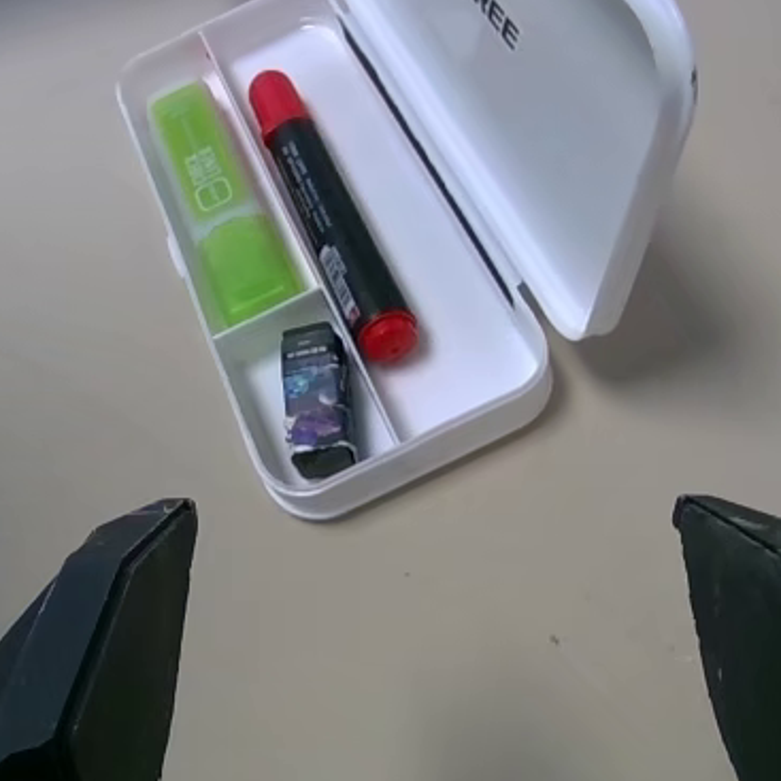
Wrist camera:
Is it true that the green marker located at (250, 273) is anywhere but the right half of the image?
=> Yes
If the green marker located at (250, 273) were pushed directly away from the centre of the photo, which way would it move in the image, right or left?
=> Left
